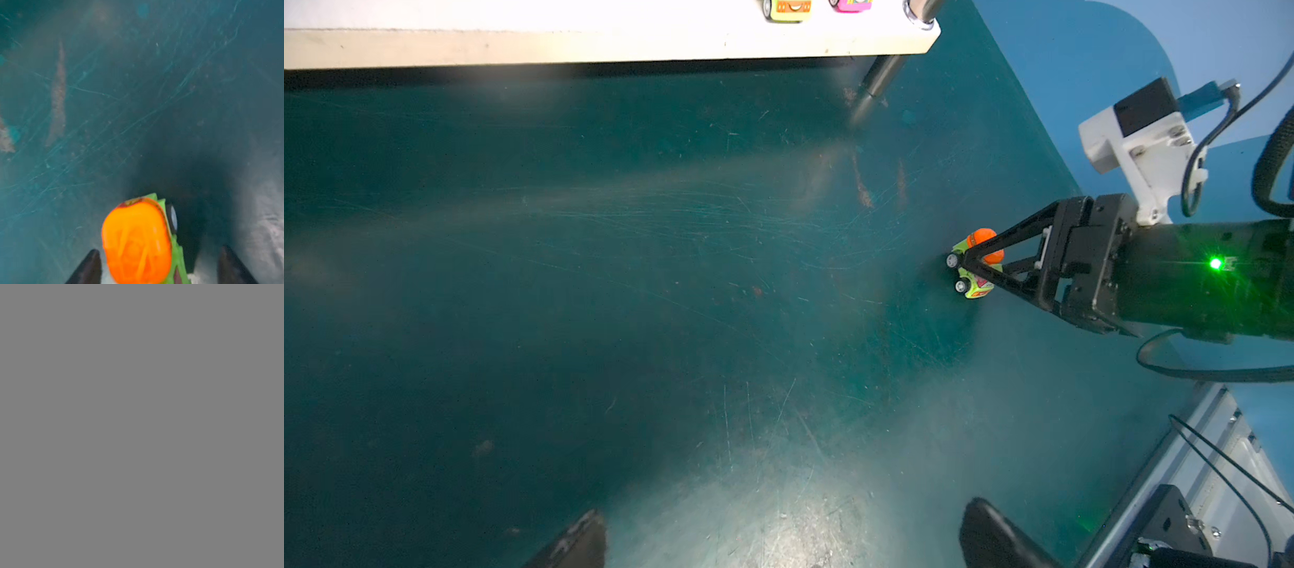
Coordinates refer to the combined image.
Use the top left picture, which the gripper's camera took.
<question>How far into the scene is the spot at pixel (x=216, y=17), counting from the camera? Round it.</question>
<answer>0.10 m</answer>
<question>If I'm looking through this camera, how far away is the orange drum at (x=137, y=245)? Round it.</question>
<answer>0.08 m</answer>
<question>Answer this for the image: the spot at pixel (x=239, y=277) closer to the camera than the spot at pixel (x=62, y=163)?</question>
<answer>yes</answer>
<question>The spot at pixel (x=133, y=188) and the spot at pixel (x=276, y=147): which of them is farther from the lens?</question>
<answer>the spot at pixel (x=133, y=188)</answer>
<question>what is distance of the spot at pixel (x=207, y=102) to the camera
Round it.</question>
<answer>0.10 m</answer>
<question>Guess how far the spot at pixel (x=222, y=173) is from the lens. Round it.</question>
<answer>0.10 m</answer>
